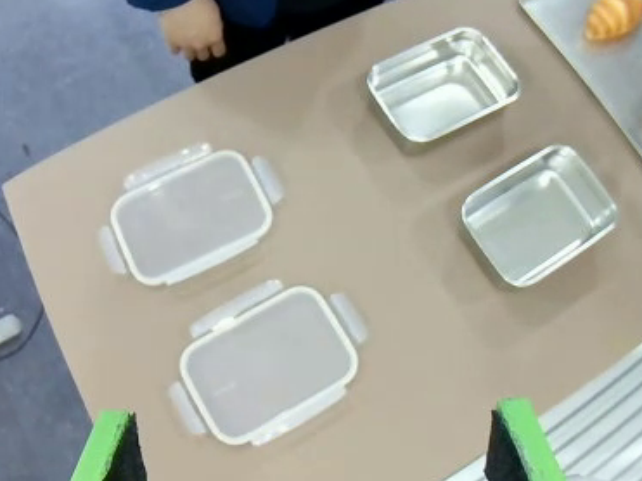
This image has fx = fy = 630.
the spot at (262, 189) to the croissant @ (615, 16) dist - 59.9 cm
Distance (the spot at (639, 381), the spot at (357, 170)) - 52.7 cm
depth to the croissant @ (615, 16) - 84.9 cm
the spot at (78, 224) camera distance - 76.6 cm
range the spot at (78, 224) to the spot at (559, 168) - 62.6 cm
